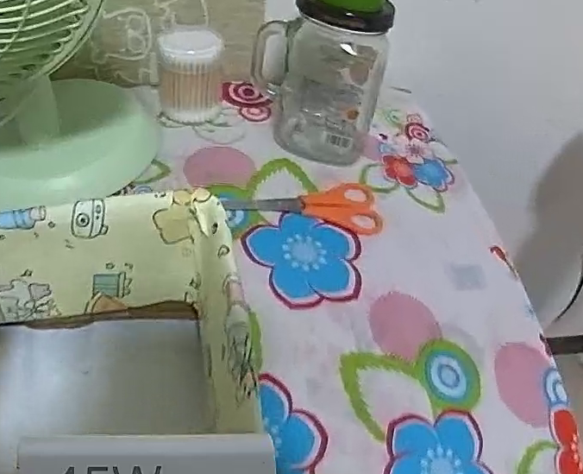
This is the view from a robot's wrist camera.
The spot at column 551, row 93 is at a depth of 25 inches.
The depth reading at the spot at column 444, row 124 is 25 inches.
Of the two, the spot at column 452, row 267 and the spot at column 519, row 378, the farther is the spot at column 452, row 267.
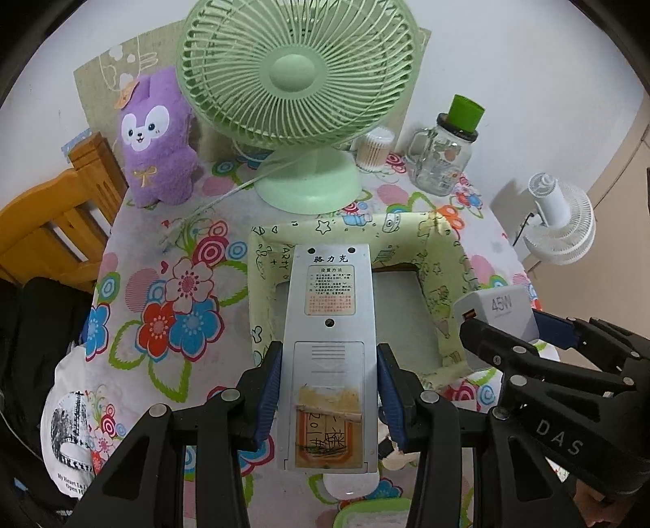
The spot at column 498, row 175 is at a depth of 22 inches.
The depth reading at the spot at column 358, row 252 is 5 inches.
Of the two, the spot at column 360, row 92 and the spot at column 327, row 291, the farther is the spot at column 360, row 92.
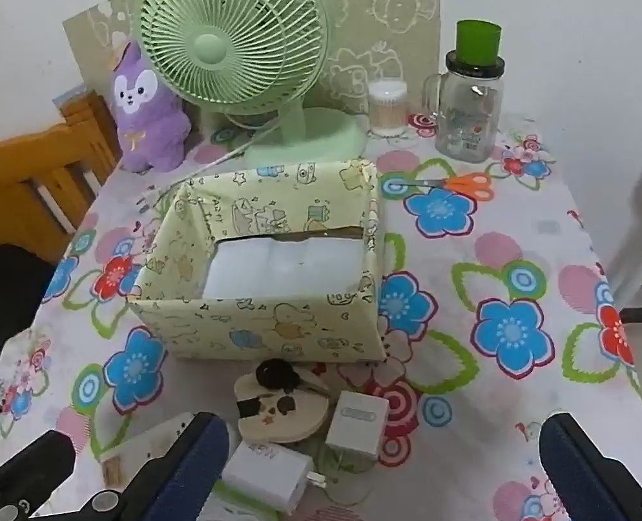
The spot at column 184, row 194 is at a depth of 15 inches.
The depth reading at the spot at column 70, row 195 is 29 inches.
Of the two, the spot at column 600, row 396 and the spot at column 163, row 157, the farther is the spot at column 163, row 157.
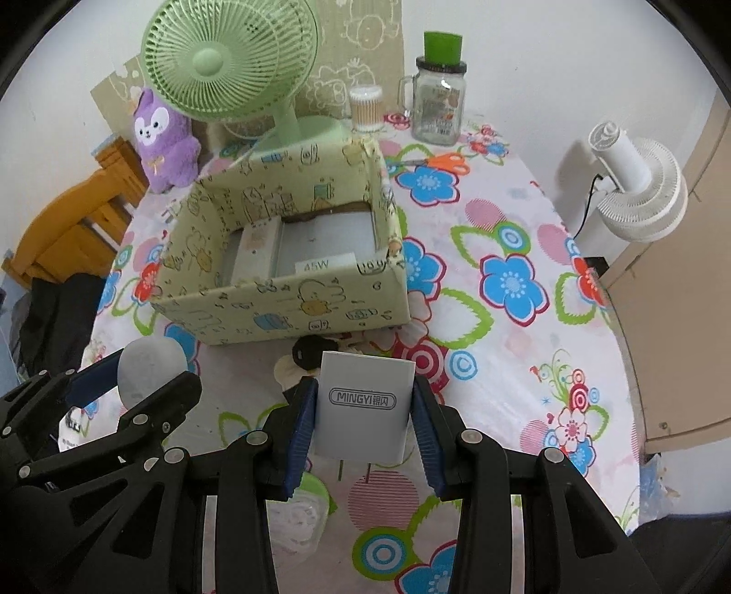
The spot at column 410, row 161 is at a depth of 14 inches.
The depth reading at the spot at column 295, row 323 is 9 inches.
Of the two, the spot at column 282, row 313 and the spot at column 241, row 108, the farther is the spot at column 241, row 108.
